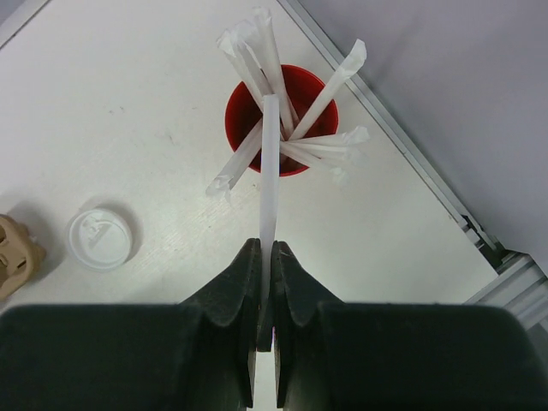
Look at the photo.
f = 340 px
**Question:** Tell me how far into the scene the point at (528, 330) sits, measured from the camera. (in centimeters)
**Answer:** 48.2cm

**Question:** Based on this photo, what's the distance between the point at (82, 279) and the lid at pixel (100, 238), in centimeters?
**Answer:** 7.6cm

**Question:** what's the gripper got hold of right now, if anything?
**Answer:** it's holding a long, thin white wrapped straw.

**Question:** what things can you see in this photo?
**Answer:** wrapped straws, red cup, white lid, tan object, black gripper, white table

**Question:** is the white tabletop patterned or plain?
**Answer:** mostly plain, with a few faint smudges

